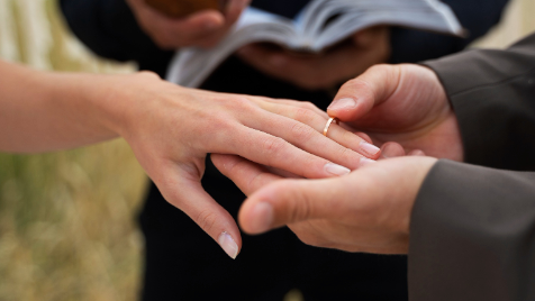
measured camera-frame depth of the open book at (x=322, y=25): 0.76 metres
